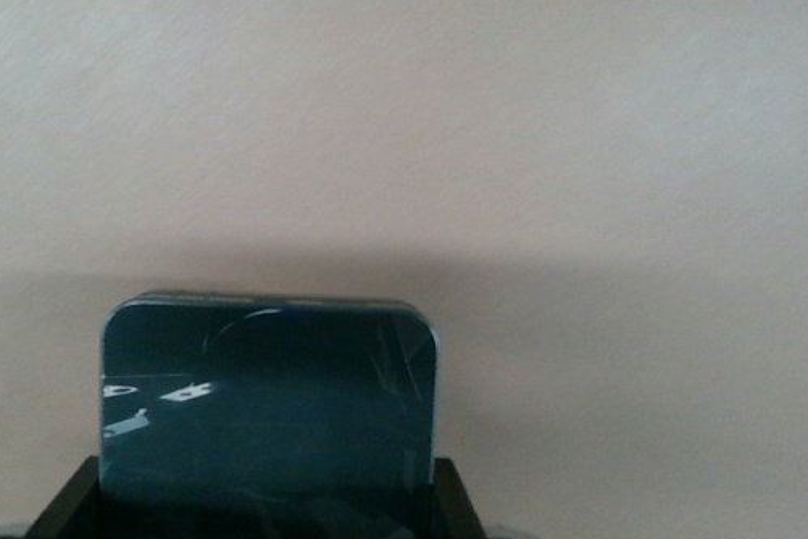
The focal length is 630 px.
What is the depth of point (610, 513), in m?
0.22
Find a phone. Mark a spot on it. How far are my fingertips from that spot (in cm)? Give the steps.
Where the fingertips would meet: pixel (274, 483), depth ≈ 16.4 cm
Phone: pixel (266, 446), depth ≈ 13.5 cm
Forward = object depth - fingertip depth = 13.5 - 16.4 = -2.9 cm
Right of the fingertips ≈ 0.0 cm
Down from the fingertips ≈ -1.8 cm
Distance = √(forward² + right² + down²) = √((-2.9)² + 0.0² + (-1.8)²) = 3.4 cm
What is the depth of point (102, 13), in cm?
18.3
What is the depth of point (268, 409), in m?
0.14
